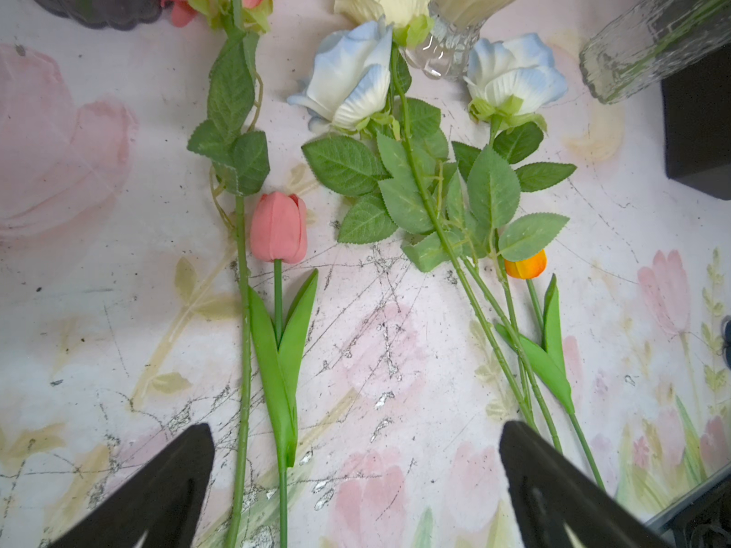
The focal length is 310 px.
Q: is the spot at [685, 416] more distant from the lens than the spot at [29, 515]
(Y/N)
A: Y
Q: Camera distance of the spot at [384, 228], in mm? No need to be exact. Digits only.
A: 237
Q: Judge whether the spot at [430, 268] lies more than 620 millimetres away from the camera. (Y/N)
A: N
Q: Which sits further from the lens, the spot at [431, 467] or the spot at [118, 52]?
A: spot at [431, 467]
